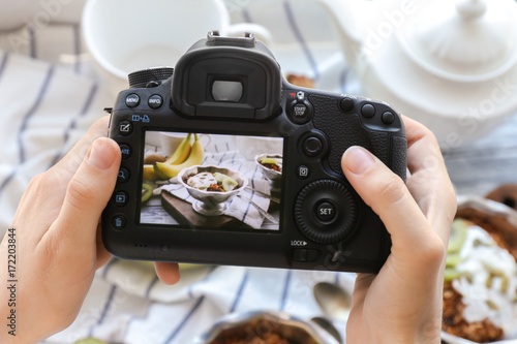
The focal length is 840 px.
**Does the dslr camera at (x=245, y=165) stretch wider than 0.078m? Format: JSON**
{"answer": true}

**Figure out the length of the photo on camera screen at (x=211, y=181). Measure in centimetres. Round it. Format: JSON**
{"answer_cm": 7}

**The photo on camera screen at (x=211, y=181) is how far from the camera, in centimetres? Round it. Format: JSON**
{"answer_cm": 44}

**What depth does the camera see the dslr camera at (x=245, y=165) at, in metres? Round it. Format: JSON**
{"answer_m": 0.43}

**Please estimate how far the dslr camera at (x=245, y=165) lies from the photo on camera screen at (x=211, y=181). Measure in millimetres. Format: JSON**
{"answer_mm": 20}

